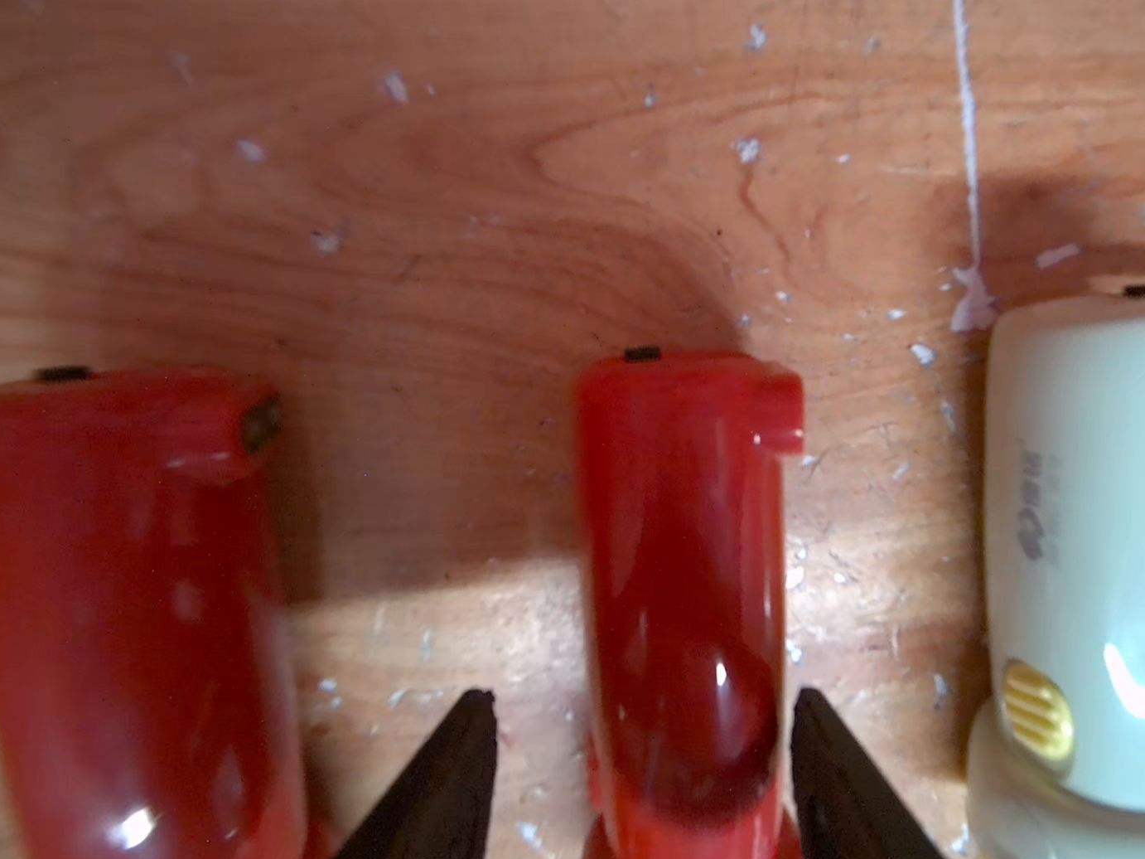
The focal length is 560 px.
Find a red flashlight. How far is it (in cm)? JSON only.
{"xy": [680, 575], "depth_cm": 8.4}
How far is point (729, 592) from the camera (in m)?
0.09
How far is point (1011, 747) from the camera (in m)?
0.12
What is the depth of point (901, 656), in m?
0.13
